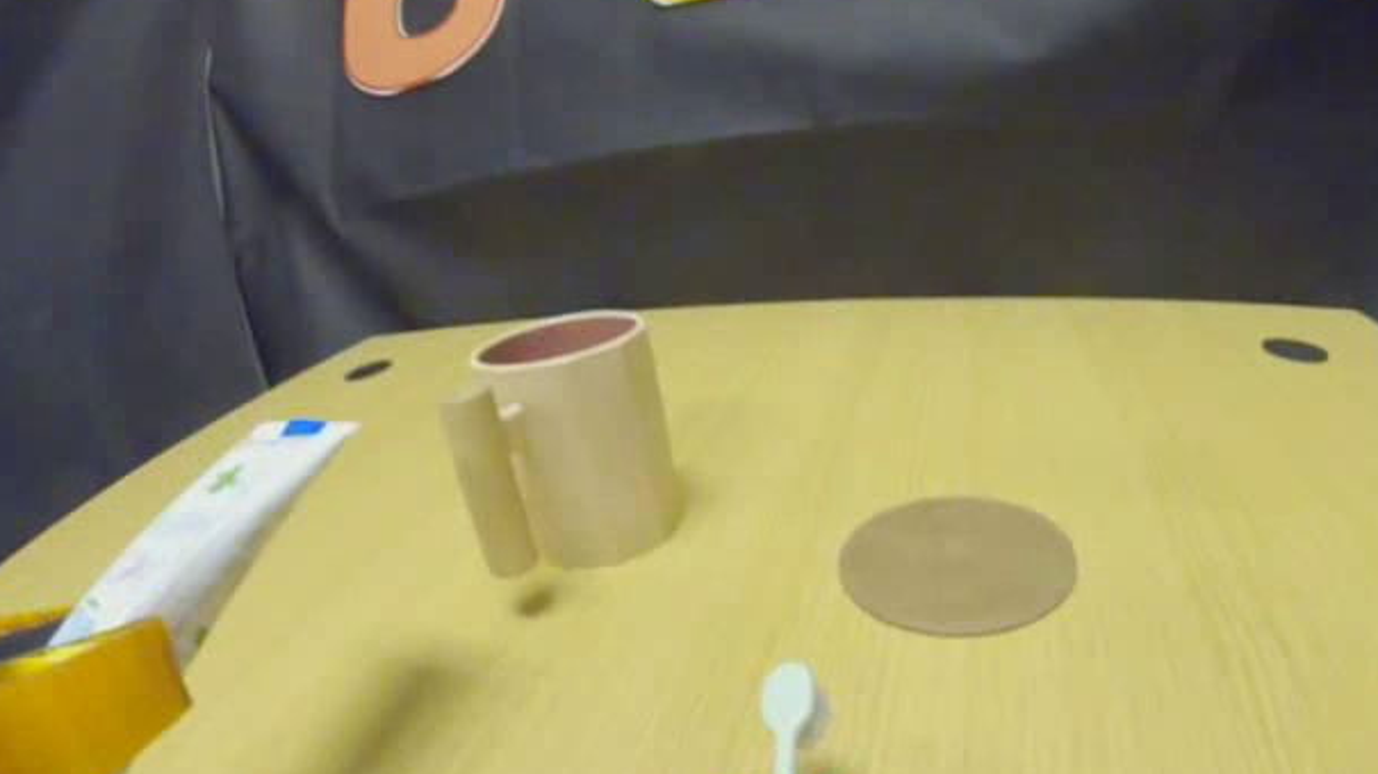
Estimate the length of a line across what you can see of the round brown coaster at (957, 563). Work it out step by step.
Real size ≈ 9.9 cm
Opposite edges: (841, 565), (1076, 565)
Size in pixels = 1076 − 841 = 235 px
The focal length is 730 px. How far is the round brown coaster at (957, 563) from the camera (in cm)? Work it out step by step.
Depth = focal length × real size / size in pixels = 730 × 9.9 / 235 = 30.8 cm
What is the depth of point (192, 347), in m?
0.768
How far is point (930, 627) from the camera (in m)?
0.263
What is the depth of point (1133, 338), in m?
0.529
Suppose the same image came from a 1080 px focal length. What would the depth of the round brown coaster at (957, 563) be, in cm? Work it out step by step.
Depth = focal length × real size / size in pixels = 1080 × 9.9 / 235 = 45.5 cm
